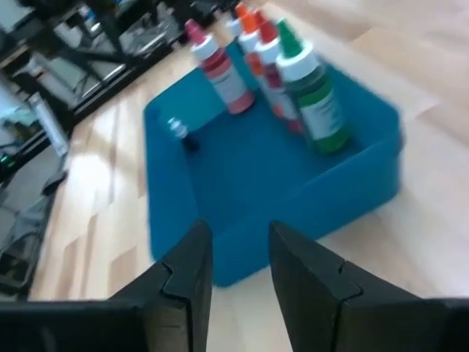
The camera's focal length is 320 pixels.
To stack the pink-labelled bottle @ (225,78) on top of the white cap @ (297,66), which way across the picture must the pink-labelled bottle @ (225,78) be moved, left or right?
right
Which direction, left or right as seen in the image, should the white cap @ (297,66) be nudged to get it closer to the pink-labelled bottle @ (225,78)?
left
